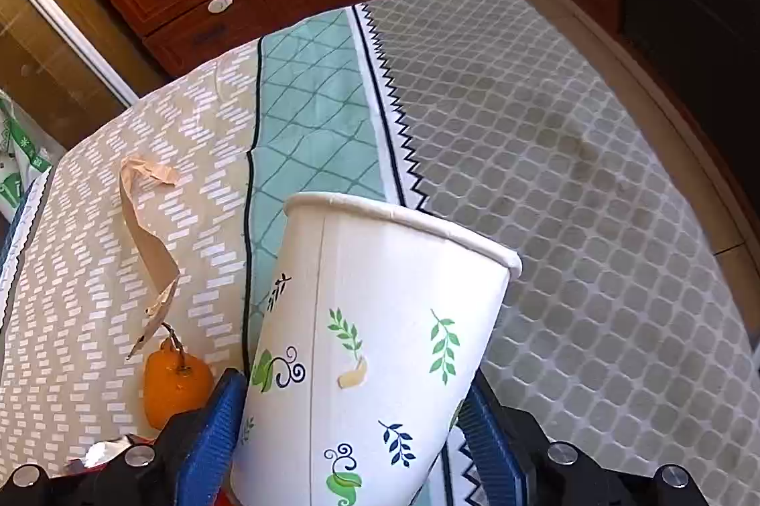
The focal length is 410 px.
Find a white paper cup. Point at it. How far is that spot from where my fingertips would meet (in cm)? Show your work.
Where the fingertips would meet: pixel (356, 384), depth: about 12.9 cm
White paper cup: pixel (378, 369), depth: about 8.6 cm
Ahead = object depth - fingertip depth = 8.6 - 12.9 = -4.3 cm
Right of the fingertips: about 0.4 cm
Down from the fingertips: about -1.6 cm
Straight-line distance = sqrt(ahead^2 + right^2 + down^2) = sqrt((-4.3)^2 + 0.4^2 + (-1.6)^2) = 4.6 cm
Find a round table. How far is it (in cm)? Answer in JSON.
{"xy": [559, 175], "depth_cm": 16.8}
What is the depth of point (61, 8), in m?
0.736
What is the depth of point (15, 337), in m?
0.268
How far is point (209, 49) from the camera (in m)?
1.138
